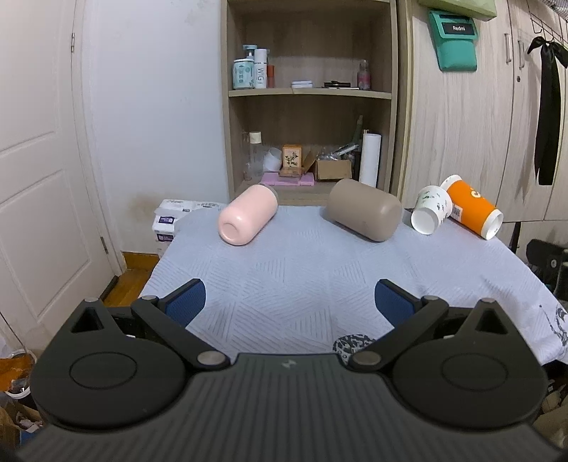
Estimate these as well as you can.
With image x growing to the right, if the target is the taupe cup at [364, 209] and the gripper is at the orange paper cup at [472, 207], is the error (target x minus gripper x) negative or positive?

negative

If the orange paper cup at [472, 207] must end up exactly halfway across the photo, which way does it travel, right or left?

left

Which piece, left or right, would the pink cup at [247, 220] land in if the picture were sliced top to bottom at a point between the taupe cup at [364, 209] and the pink cup at [247, 220]?

left

